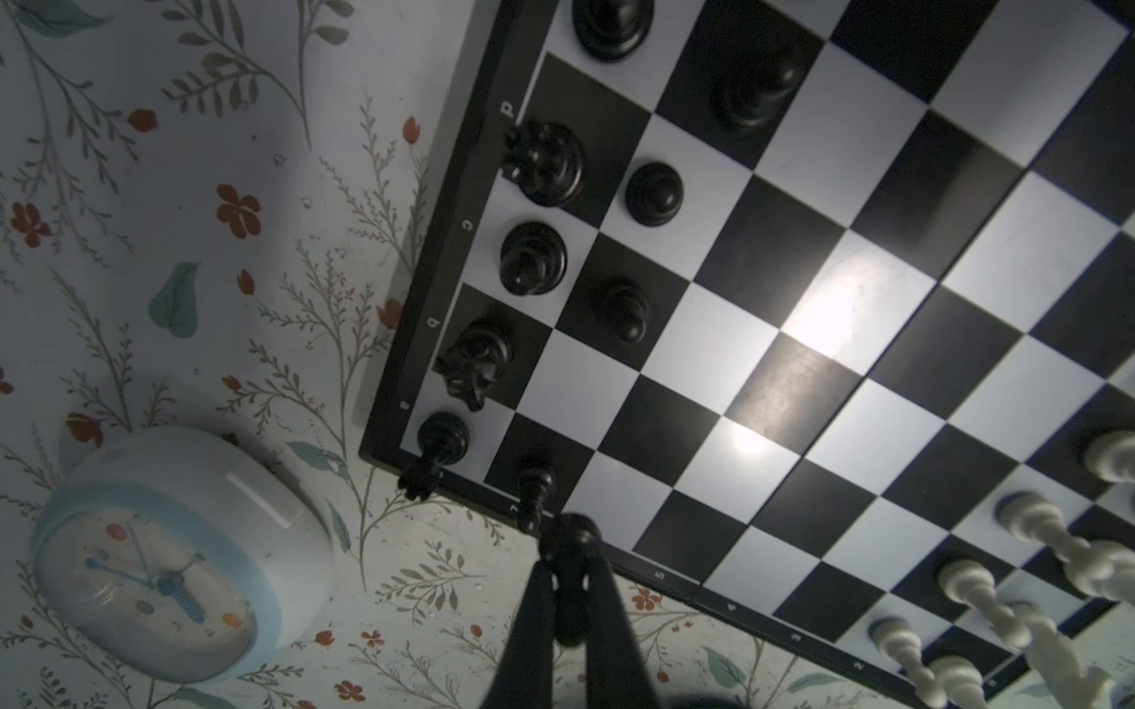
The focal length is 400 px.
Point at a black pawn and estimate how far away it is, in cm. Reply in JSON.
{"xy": [656, 190], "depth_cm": 10.5}
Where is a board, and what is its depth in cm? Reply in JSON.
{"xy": [876, 370], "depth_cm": 12.7}
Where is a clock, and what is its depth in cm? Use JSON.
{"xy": [183, 559], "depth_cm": 15.5}
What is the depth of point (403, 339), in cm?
13.3
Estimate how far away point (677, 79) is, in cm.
10.4
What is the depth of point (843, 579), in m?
0.155
